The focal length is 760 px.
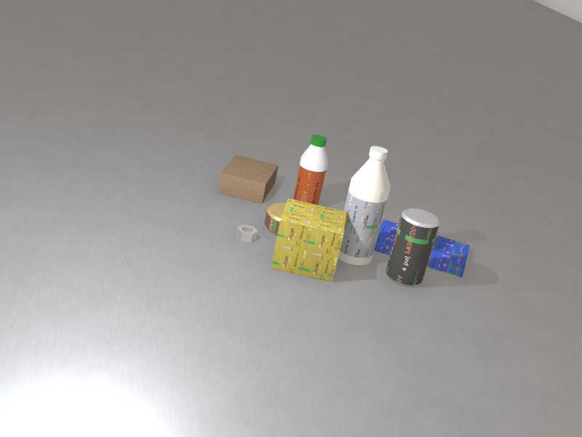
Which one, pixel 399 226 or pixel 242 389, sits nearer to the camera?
pixel 242 389

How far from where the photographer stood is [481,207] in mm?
1709

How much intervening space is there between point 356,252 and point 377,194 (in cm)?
11.6

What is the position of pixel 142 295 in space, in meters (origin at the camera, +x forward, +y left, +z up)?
(1.143, 0.223, -0.115)

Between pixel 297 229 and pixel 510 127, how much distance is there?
1.301 metres

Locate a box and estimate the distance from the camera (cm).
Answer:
(309, 239), 125.6 cm

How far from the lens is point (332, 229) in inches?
49.28

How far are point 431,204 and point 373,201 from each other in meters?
0.406

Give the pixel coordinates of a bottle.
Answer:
(365, 209)

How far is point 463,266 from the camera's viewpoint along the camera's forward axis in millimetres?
1400

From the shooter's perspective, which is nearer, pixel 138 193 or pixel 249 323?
pixel 249 323

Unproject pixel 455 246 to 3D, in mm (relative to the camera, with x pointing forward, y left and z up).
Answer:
(1469, -315, -54)

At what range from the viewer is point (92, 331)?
3.416 feet

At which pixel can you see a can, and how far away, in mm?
(412, 247), 1282 mm

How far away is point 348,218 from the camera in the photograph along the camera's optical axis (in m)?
1.328

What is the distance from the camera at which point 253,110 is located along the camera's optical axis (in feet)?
6.650

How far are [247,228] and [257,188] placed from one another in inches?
5.80

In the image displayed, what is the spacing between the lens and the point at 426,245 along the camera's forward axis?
128.3 cm

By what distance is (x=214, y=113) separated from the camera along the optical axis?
1943 millimetres

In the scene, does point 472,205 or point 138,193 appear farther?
point 472,205
